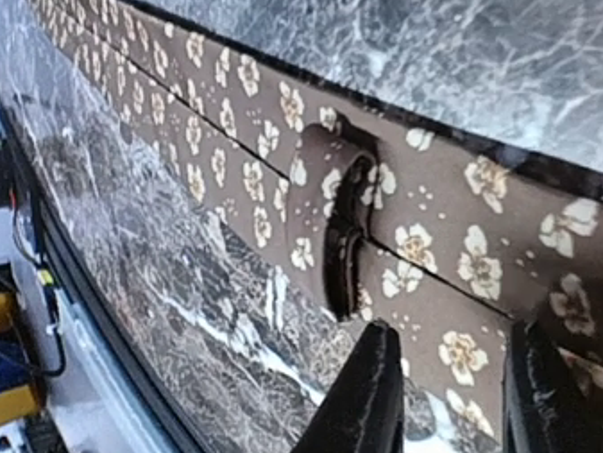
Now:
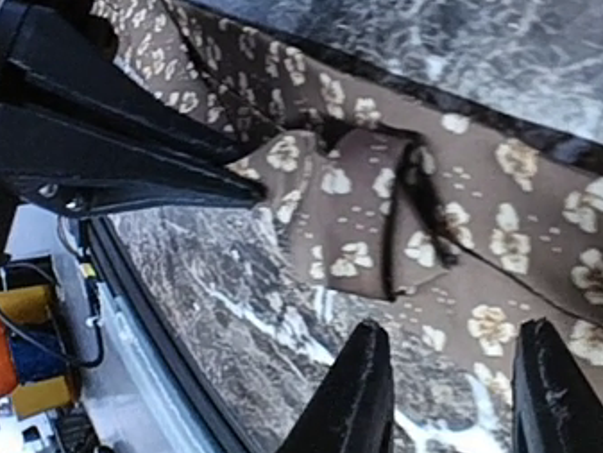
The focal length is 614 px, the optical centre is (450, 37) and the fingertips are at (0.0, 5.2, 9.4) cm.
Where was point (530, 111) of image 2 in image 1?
[476, 109]
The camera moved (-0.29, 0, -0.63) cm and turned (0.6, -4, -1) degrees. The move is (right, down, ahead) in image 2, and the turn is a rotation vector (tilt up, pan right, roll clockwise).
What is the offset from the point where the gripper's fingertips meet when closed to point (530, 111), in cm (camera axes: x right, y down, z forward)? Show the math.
Match in image 1: (476, 109)
Lens distortion: small
Corrected for the turn = (476, 109) rotated by (-0.6, 4, 1) degrees = (518, 117)
Shift in x = 518 - 530 = -12 px
Pixels from centre = 518 - 450 = 68 px
Depth = (focal length * move right - pixels from centre * move ahead) / shift = (614 * (-0.29) - 68 * (-0.63)) / (-12) = (-178.06 - (-42.84)) / (-12) = -135.22 / (-12) = 11.3 cm
Right of the camera = (x - centre x) * depth / focal length = (530 - 450) * 11.3 / 614 = 1.5 cm
Down from the camera = (y - centre y) * depth / focal length = (111 - 37) * 11.3 / 614 = 1.4 cm
From the fingertips = (right, down, depth) - fingertips = (1.5, 1.4, 11.3) - (0.0, 5.2, 9.4) = (1.5, -3.8, 1.9) cm
Would the fingertips close on that exact spot? no
